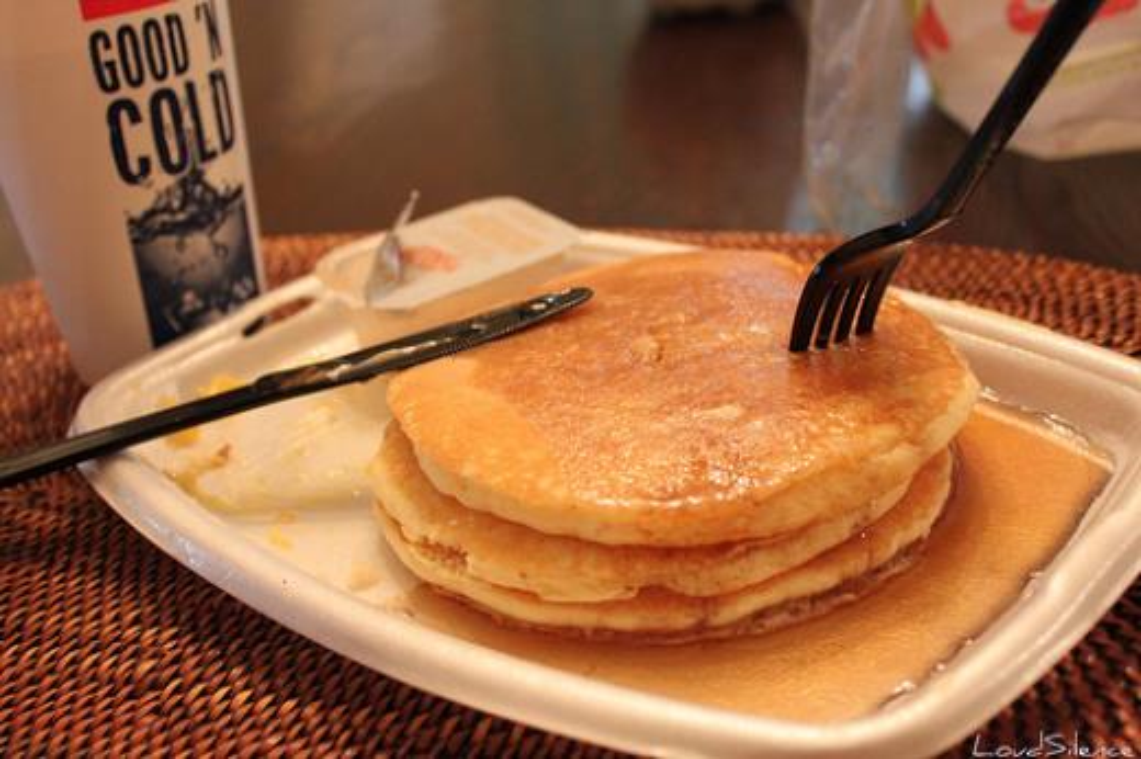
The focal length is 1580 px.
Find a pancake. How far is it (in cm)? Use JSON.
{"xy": [683, 409], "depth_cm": 33.2}
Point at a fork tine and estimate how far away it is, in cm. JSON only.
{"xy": [808, 312], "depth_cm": 34.6}
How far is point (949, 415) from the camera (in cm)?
33.1
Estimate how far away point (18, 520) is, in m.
0.378
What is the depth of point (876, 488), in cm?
32.0
